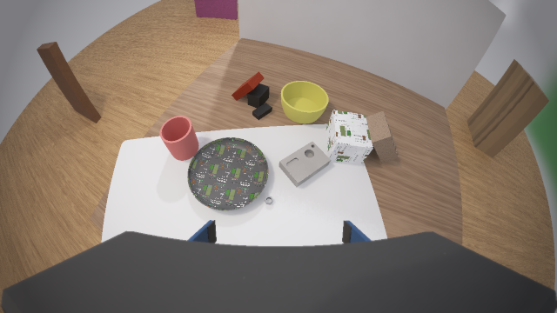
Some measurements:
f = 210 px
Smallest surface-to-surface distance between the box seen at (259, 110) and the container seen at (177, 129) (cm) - 16.3 centimeters
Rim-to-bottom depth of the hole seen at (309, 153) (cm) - 1.2 centimeters
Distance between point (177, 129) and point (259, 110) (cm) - 22.2 centimeters
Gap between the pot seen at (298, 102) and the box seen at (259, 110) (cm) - 2.7 centimeters
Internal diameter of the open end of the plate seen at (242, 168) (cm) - 17.9 centimeters
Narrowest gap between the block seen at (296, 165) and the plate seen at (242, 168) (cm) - 2.7 centimeters
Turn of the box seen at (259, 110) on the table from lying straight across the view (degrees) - 45°
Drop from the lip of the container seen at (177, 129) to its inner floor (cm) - 7.4 centimeters
